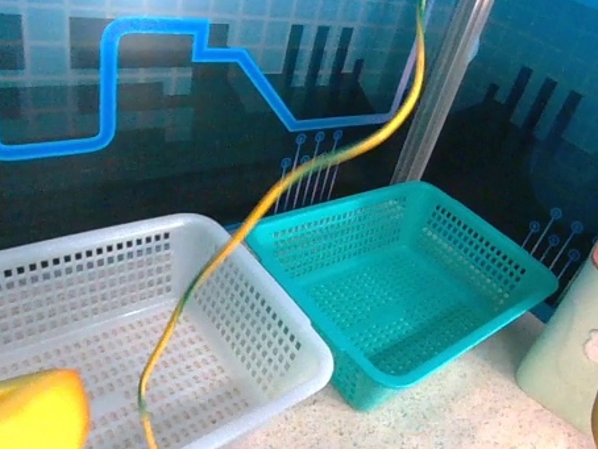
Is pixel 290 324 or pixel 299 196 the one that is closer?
pixel 290 324

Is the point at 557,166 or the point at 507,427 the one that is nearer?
the point at 507,427

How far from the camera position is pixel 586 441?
579mm

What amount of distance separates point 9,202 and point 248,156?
299 millimetres

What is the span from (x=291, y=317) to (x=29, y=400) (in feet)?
1.393

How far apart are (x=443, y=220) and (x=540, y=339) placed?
23.2cm

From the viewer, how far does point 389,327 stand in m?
0.663

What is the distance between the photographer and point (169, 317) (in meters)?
0.597

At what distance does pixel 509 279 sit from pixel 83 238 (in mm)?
543

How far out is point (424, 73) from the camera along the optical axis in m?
0.848

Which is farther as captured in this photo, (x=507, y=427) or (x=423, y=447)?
(x=507, y=427)

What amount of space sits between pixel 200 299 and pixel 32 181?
22.4 centimetres

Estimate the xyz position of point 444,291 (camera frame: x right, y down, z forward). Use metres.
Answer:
(0.215, 0.099, 0.746)

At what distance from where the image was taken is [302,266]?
2.275ft

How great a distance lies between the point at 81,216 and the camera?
2.074ft

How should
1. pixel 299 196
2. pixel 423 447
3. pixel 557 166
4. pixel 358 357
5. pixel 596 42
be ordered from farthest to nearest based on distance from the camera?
pixel 299 196
pixel 557 166
pixel 596 42
pixel 423 447
pixel 358 357

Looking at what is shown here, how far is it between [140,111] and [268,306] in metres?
0.270

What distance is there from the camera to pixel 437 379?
612 mm

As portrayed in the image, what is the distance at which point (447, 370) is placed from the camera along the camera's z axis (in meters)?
0.627

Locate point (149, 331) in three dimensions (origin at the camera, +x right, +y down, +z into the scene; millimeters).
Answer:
(-163, 117, 575)

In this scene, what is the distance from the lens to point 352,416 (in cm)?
54.8

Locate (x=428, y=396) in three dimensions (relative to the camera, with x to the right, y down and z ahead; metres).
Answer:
(0.151, 0.200, 0.590)

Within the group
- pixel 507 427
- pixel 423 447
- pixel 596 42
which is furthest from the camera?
pixel 596 42
